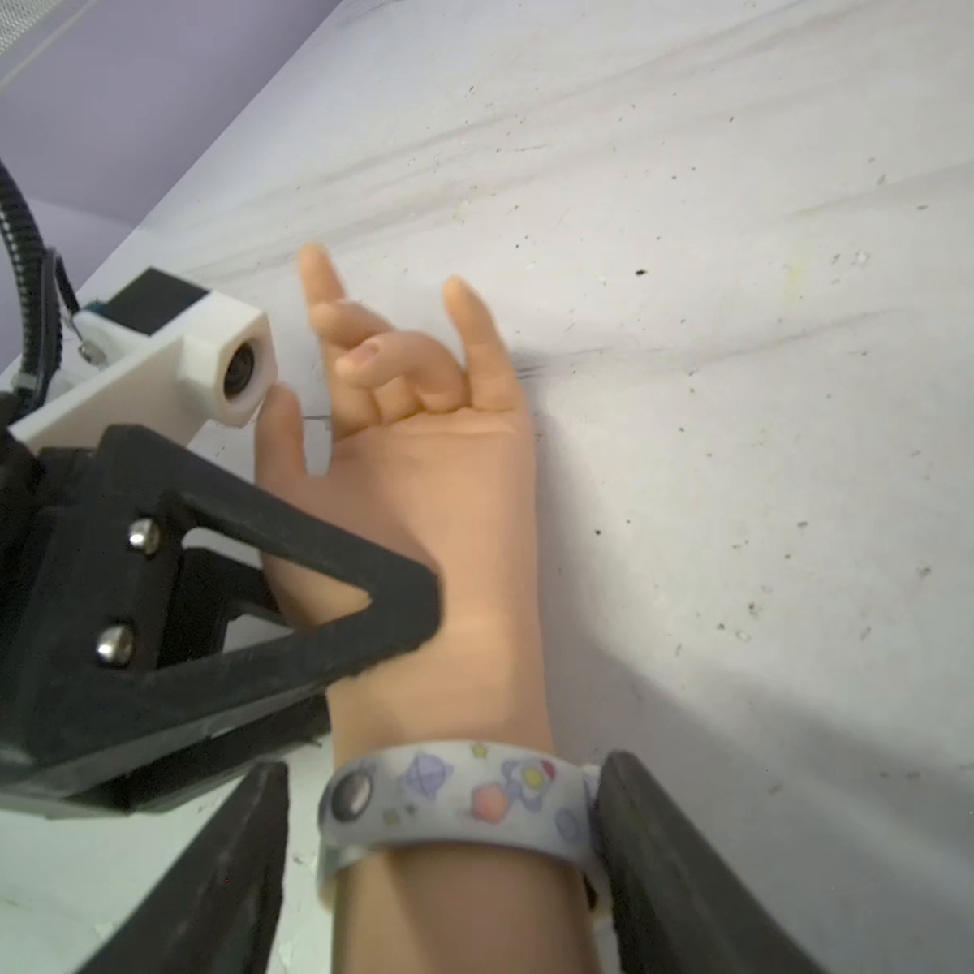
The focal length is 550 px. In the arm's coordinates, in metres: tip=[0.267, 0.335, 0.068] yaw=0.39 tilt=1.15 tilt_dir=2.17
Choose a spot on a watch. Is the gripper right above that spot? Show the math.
Watch: at (459, 803)
Spot straight below the gripper: (455, 795)
Gap right in the image ~ 0.000 m
Gap up in the image ~ -0.001 m
Image right, in the arm's axes = (cos(yaw), sin(yaw)) = (cos(0.39), sin(0.39)) = (0.925, 0.380)
Image up, in the arm's axes = (-sin(yaw), cos(yaw)) = (-0.380, 0.925)
Move = gap right * image right + gap up * image up = 0.000 * (0.925, 0.380) + (-0.001) * (-0.380, 0.925) = (0.000, -0.001) m
Goal = tip + move = (0.267, 0.335) + (0.000, -0.001) = (0.267, 0.334) m
Distance to move = sqrt(0.000**2 + (-0.001)**2) = 0.001 m
Lined up (within 0.02 m)? 0.001 < 0.02, so yes
